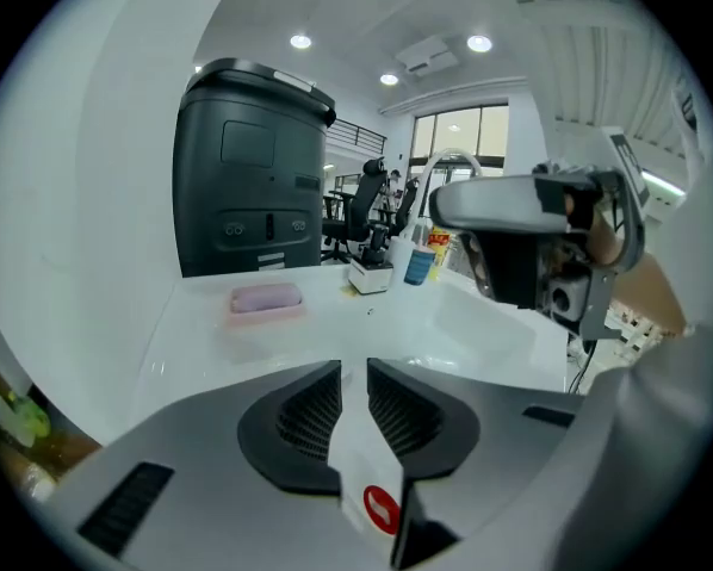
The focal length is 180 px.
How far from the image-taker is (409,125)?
473.5 centimetres

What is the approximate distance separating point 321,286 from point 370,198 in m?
1.479

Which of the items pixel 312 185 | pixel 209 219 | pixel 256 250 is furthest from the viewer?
pixel 312 185

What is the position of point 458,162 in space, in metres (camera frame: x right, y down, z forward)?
(3.036, -3.612, 4.222)

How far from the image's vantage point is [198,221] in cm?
36.4

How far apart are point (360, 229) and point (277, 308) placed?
144.9 centimetres

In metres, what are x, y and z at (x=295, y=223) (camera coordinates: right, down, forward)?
(-0.217, -0.218, 0.590)

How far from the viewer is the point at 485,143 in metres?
3.402

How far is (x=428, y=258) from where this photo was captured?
1.306ft

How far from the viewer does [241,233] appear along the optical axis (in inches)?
18.09

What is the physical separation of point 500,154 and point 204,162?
232.60 inches

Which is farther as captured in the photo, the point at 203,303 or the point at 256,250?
the point at 256,250

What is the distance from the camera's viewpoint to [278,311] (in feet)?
0.810

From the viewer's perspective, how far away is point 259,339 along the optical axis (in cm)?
21.4

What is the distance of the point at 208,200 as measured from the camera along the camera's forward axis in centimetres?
36.0

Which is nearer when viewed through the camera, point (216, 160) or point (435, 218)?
point (435, 218)

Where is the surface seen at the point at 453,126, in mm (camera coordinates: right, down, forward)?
(2965, -4768, 3888)

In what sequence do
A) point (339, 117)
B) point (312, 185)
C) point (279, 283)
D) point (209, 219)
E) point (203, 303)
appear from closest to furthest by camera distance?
point (203, 303) → point (279, 283) → point (209, 219) → point (312, 185) → point (339, 117)

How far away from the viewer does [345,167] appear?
18.077ft

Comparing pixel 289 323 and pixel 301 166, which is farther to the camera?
pixel 301 166

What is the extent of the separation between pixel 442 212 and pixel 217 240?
0.552 meters

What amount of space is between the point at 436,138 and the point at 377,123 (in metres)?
2.129

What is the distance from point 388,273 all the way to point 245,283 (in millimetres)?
268
